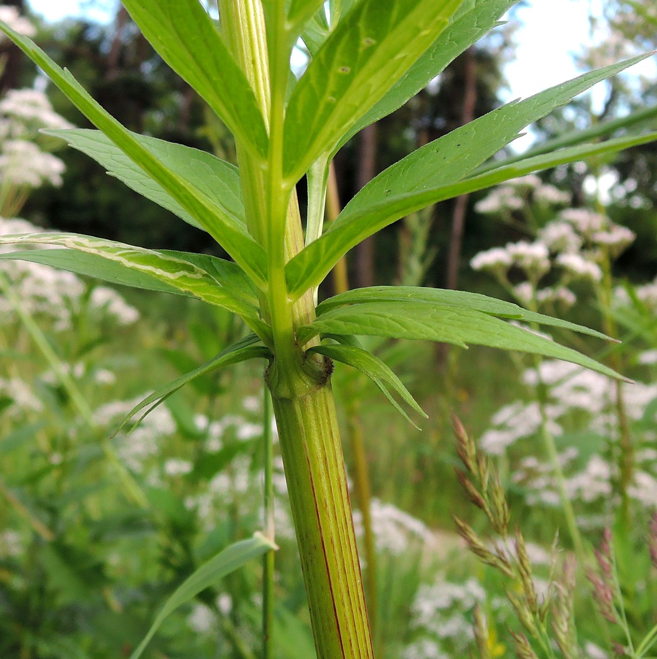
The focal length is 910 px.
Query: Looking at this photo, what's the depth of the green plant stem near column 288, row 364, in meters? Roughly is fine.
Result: roughly 0.16 m
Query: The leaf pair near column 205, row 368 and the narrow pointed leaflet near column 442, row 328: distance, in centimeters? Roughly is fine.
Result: roughly 4 cm
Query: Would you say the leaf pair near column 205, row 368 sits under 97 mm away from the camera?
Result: no
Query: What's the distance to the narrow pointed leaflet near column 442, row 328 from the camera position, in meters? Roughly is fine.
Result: roughly 0.15 m
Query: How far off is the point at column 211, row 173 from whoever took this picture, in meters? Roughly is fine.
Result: roughly 0.17 m
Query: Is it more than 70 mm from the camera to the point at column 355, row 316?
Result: yes
